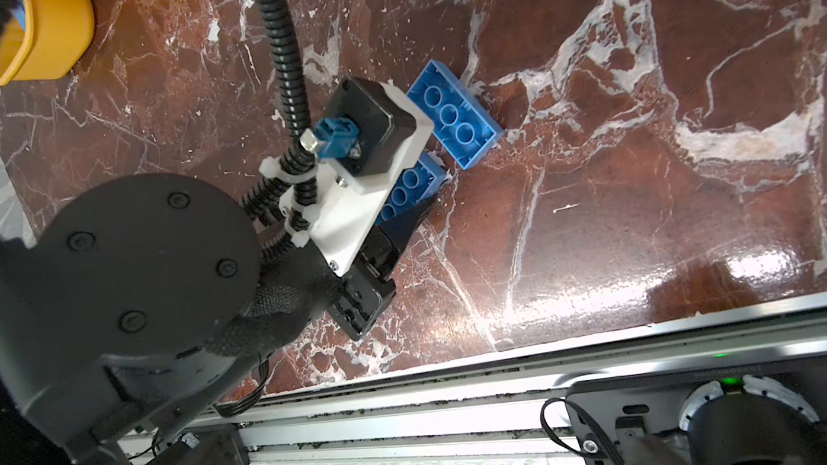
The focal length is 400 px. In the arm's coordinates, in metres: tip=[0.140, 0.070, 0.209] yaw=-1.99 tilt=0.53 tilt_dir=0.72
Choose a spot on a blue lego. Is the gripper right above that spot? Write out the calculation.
Blue lego: at (468, 134)
Where the gripper would land: (562, 231)
Offset right in the picture ≈ -0.062 m
Offset up in the picture ≈ 0.060 m
Picture right, in the arm's axes = (cos(yaw), sin(yaw)) = (cos(-1.99), sin(-1.99)) = (-0.407, -0.913)
Picture up, in the arm's axes = (-sin(yaw), cos(yaw)) = (0.913, -0.407)
Move = offset right × picture right + offset up × picture up = -0.062 × (-0.407, -0.913) + 0.060 × (0.913, -0.407) = (0.080, 0.032) m
Goal = tip + move = (0.140, 0.070) + (0.080, 0.032) = (0.220, 0.102) m
Length of the move = √(0.080² + 0.032²) = 0.086 m
Lined up (within 0.02 m)? 0.086 ≥ 0.02, so no
